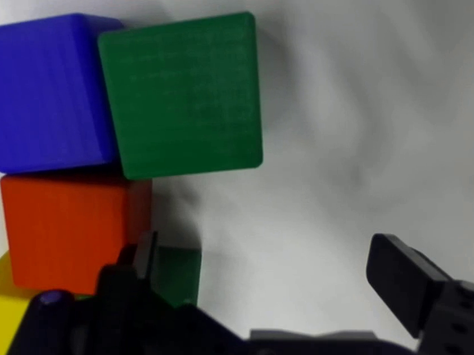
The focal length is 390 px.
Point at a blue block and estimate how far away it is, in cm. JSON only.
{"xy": [27, 62], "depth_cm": 12.8}
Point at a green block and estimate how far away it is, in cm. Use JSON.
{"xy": [181, 65], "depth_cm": 12.3}
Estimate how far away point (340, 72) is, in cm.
16.7
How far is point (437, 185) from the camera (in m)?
0.182
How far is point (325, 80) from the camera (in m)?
0.169
